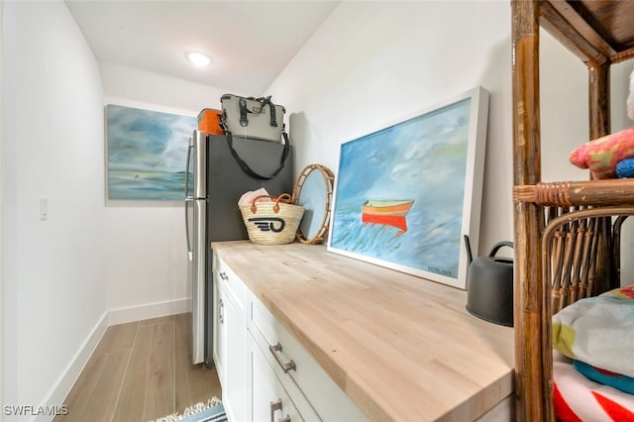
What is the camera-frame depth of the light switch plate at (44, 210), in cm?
135.4
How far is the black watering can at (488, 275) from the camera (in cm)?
56.0
